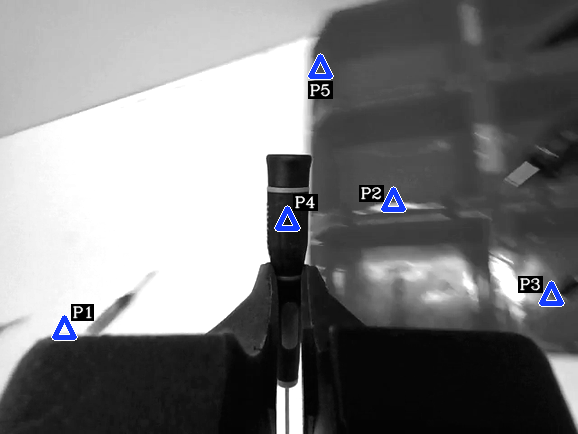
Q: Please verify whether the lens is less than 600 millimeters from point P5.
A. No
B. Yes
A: B
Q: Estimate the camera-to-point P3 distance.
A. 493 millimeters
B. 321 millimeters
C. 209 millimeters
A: B
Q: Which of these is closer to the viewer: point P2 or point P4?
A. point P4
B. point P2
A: A
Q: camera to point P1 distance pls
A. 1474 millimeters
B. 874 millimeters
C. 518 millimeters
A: C
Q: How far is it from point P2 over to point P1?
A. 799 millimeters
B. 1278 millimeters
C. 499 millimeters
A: C
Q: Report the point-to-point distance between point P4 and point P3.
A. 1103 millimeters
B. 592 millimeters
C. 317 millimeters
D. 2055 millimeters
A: C
